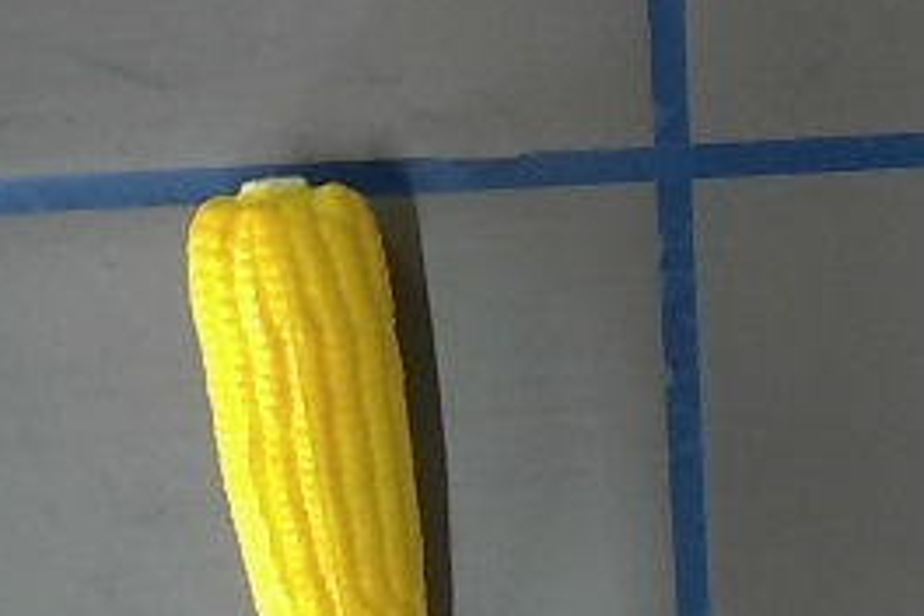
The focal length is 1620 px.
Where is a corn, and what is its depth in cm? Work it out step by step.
Position in the image: (288, 257)
Edge pixels: (233, 516), (413, 487)
Apparent size = √((413 - 233)² + (516 - 487)²) = 182 px
Actual size ≈ 4.7 cm
Distance from the camera = focal length × actual size / apparent size = 1620 × 4.7 / 182 = 41.8 cm
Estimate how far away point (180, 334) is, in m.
0.455
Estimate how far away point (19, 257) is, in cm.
44.8
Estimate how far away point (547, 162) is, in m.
0.445
